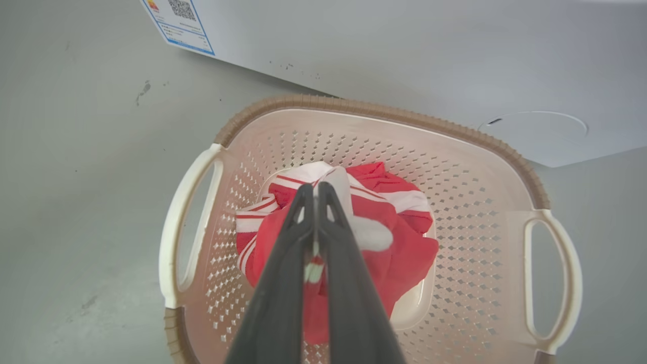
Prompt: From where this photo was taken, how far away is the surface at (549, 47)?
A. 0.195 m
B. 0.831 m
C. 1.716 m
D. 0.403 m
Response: A

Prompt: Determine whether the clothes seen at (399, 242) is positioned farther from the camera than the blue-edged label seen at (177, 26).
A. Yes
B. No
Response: B

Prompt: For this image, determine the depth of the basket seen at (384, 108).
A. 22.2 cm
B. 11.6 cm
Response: A

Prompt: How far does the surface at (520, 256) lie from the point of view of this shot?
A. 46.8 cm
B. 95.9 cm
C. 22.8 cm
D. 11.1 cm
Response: C

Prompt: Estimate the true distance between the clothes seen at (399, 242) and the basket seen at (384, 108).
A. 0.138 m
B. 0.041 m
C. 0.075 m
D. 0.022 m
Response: A

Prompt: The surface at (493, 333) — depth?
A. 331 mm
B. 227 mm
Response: B

